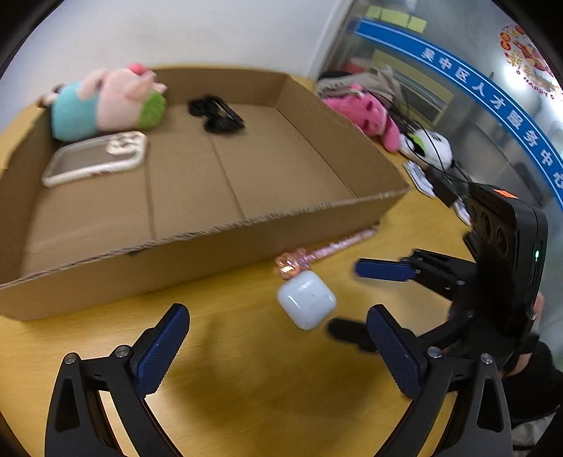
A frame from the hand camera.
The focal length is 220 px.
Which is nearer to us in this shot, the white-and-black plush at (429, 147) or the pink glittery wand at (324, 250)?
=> pink glittery wand
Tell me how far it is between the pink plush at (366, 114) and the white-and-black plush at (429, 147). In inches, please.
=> 9.1
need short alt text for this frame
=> Robot grippers beside an open box on a table
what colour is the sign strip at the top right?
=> blue with white characters
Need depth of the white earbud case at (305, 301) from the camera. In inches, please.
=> 6.4
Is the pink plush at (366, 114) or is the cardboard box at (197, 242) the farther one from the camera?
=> pink plush
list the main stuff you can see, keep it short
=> cardboard box, plush toys, small white case, pink wand, black grippers
